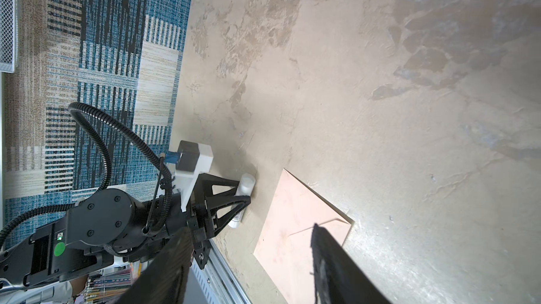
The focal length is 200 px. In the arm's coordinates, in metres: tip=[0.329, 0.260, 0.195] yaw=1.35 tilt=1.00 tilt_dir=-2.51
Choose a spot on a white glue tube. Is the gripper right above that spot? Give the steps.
White glue tube: pixel (248, 180)
Where the gripper would land: (378, 192)
Offset right in the picture: about -0.198 m
Offset up in the picture: about -0.005 m, after correcting for the viewing angle (in raw pixels, the point is above the landing spot)
Picture right, in the arm's axes = (cos(yaw), sin(yaw)) = (cos(1.35), sin(1.35)) = (0.219, 0.976)
Picture up, in the arm's axes = (-sin(yaw), cos(yaw)) = (-0.976, 0.219)
Move = offset right * picture right + offset up * picture up = -0.198 * (0.219, 0.976) + (-0.005) * (-0.976, 0.219) = (-0.038, -0.194) m
New position = tip + move = (0.329, 0.260) + (-0.038, -0.194) = (0.291, 0.066) m
Distance to move = sqrt((-0.038)^2 + (-0.194)^2) = 0.198 m
Lined up (within 0.02 m)? 0.198 >= 0.02, so no
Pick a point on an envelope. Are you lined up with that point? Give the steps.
Envelope: pixel (283, 253)
Where the gripper would land: (378, 192)
Offset right in the picture: about -0.132 m
Offset up in the picture: about -0.101 m
Picture right, in the arm's axes = (cos(yaw), sin(yaw)) = (cos(1.35), sin(1.35)) = (0.219, 0.976)
Picture up, in the arm's axes = (-sin(yaw), cos(yaw)) = (-0.976, 0.219)
Move = offset right * picture right + offset up * picture up = -0.132 * (0.219, 0.976) + (-0.101) * (-0.976, 0.219) = (0.070, -0.151) m
New position = tip + move = (0.329, 0.260) + (0.070, -0.151) = (0.399, 0.109) m
Distance to move = sqrt(0.070^2 + (-0.151)^2) = 0.166 m
Lined up (within 0.02 m)? 0.166 >= 0.02, so no
